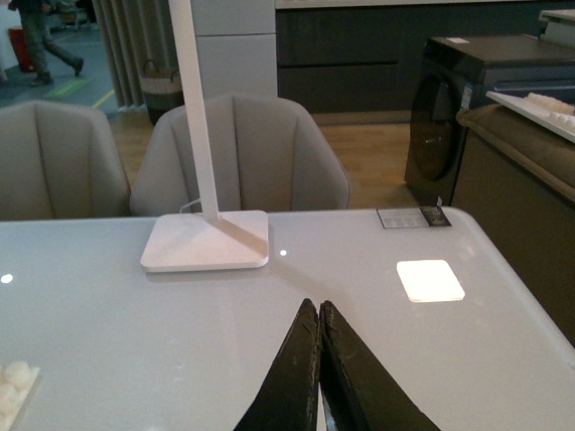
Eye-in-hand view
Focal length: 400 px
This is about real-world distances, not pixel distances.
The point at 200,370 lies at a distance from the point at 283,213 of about 40.7 cm.
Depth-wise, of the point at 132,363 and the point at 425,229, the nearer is the point at 132,363.
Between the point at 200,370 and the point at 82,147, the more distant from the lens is the point at 82,147.
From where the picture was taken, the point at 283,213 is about 85.2 cm away.
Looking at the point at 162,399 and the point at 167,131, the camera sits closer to the point at 162,399.
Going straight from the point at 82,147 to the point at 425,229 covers 80.5 cm.
